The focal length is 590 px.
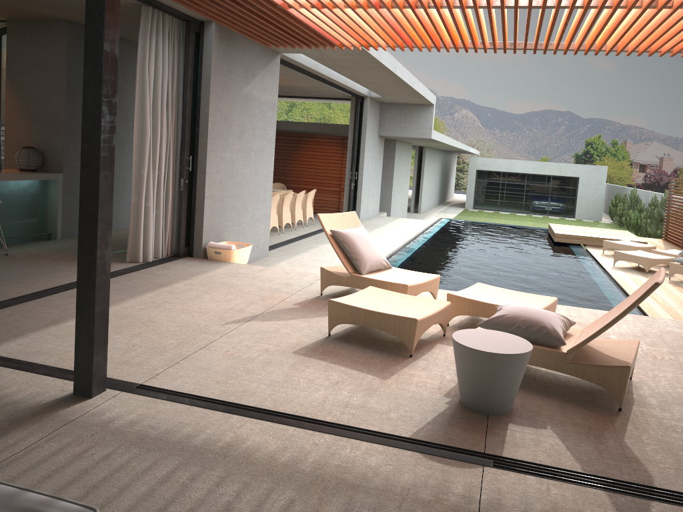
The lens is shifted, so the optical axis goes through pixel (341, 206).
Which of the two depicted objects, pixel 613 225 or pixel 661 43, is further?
pixel 613 225

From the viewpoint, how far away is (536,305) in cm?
507

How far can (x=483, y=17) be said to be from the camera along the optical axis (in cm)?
585

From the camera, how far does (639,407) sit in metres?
3.70

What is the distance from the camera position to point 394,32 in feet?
20.6

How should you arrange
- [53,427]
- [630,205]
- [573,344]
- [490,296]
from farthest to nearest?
1. [630,205]
2. [490,296]
3. [573,344]
4. [53,427]

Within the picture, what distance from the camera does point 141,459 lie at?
8.70 ft

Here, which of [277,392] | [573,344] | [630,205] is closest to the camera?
[277,392]

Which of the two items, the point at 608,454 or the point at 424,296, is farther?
the point at 424,296

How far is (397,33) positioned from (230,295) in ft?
10.6

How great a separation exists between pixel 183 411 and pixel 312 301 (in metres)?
2.67

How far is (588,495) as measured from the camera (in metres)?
2.62

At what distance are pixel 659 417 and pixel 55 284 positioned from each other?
5119 mm

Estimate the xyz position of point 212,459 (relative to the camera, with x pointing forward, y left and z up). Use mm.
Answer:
(2690, 589, -1156)

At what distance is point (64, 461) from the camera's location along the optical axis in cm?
259

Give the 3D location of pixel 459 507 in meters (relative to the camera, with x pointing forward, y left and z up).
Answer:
(2.45, -0.49, -1.25)

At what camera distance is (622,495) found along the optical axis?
2.64 metres

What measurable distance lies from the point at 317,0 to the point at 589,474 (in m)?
4.13

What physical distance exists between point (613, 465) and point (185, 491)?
207 cm

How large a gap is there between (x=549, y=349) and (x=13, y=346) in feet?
11.7

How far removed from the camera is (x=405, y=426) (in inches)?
126

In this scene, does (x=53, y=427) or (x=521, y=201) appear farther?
(x=521, y=201)

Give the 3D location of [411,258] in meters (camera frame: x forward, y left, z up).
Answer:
(10.50, -1.25, -0.92)
